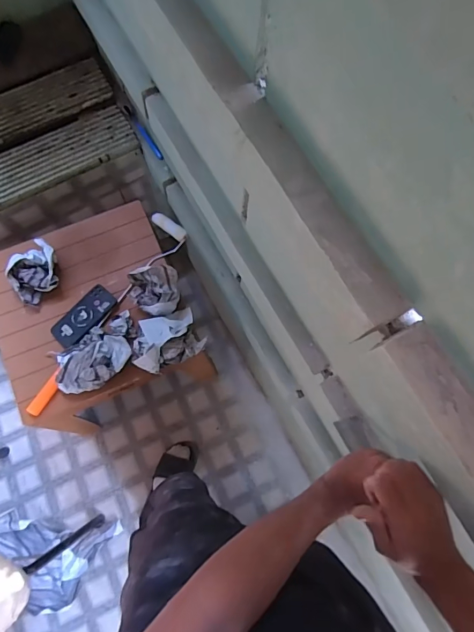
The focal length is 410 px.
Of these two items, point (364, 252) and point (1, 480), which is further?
point (1, 480)

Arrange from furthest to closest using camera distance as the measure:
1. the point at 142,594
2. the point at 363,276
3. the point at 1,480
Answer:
the point at 1,480
the point at 142,594
the point at 363,276

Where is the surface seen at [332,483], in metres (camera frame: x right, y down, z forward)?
(0.125, 0.219, 0.538)

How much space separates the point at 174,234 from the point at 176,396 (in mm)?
614

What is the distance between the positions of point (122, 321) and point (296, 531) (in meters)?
0.69

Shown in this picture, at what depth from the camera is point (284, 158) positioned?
16.58 inches

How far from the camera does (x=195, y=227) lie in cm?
103.0

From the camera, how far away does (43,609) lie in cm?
126.0

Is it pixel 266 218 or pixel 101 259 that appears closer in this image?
pixel 266 218

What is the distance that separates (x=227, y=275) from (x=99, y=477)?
86.9cm

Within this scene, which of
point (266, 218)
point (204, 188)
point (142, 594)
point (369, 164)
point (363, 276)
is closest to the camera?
point (369, 164)

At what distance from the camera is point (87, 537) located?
1.31 metres

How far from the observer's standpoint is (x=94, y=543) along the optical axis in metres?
1.31

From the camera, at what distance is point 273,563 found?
41.5 centimetres

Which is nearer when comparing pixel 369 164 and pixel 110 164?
pixel 369 164

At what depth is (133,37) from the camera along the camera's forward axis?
78.5 centimetres

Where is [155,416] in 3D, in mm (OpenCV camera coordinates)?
(-286, 354, 1450)

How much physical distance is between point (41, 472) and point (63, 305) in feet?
2.26

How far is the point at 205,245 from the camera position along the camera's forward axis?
40.09 inches

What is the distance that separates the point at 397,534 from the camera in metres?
0.41

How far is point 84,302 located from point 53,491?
735 mm

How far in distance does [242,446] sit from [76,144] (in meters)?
1.06

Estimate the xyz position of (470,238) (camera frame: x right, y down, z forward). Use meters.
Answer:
(0.159, -0.053, 0.281)
